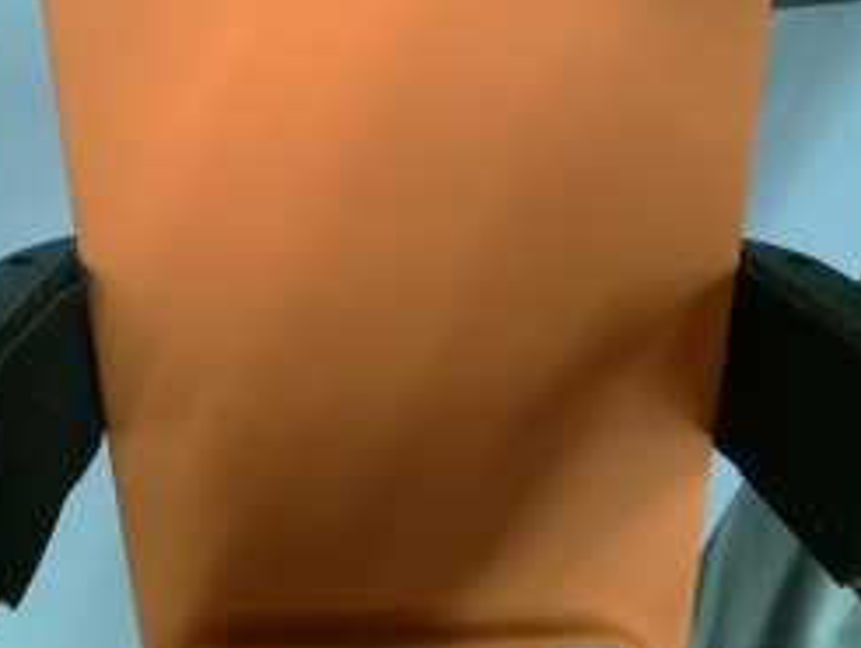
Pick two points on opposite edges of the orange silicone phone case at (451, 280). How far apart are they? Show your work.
True span ≈ 6.8 cm
Endpoints: (92, 280), (733, 280)
Span in pixels = 733 - 92 = 641 px
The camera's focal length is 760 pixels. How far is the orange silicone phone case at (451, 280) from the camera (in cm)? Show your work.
Depth = focal length × true span / span in pixels = 760 × 6.8 / 641 = 8.1 cm
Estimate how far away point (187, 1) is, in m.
0.072
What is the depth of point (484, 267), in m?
0.079
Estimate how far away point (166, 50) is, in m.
0.073
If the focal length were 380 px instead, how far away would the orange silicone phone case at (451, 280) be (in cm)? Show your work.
Depth = focal length × true span / span in pixels = 380 × 6.8 / 641 = 4.0 cm
